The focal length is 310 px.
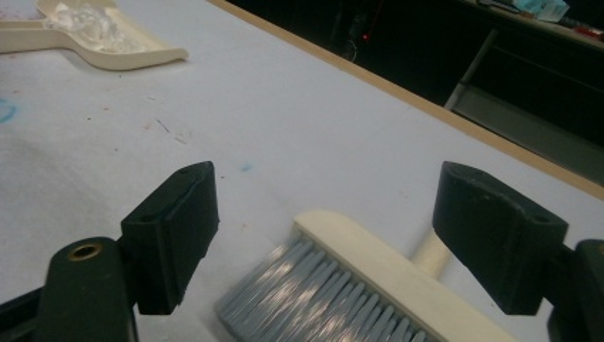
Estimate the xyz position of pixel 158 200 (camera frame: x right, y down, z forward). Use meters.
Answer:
(-0.034, 0.007, 0.073)

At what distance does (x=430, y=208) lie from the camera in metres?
0.268

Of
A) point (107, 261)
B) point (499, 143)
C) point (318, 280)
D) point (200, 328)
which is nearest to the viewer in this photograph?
point (107, 261)

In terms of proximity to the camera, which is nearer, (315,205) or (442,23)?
(315,205)

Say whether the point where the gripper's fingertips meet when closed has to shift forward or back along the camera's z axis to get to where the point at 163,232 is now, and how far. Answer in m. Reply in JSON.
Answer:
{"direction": "back", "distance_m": 0.046}

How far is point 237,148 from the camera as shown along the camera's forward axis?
0.270 metres

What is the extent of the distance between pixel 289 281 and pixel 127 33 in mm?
381

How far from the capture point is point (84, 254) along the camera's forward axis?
0.064 meters

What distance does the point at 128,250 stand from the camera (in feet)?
0.215

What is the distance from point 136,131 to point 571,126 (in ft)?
5.659

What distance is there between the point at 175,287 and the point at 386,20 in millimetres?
2005

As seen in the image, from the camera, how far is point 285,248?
19.7cm

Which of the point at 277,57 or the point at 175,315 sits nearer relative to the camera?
the point at 175,315

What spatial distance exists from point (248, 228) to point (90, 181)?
11.2cm

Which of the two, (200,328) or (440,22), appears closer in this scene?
(200,328)

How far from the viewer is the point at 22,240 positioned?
170 mm

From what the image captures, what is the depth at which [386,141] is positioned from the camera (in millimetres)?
336

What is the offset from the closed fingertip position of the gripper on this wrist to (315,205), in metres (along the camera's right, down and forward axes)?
(0.002, 0.020, 0.127)

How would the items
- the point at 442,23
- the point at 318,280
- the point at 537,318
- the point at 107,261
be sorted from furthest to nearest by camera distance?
the point at 442,23 → the point at 537,318 → the point at 318,280 → the point at 107,261

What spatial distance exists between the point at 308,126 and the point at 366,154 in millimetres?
67

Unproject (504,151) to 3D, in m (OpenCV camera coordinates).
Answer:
(0.279, -0.026, 0.422)

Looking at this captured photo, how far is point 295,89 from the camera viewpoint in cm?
38.3

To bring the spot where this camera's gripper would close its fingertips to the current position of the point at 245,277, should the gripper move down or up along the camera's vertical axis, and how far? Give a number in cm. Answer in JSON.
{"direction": "down", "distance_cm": 5.5}

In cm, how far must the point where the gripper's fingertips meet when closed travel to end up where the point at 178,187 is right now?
5.2

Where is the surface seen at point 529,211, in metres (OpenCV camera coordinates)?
(0.051, 0.009, 0.068)

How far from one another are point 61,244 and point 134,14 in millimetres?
398

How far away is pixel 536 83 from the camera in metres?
1.356
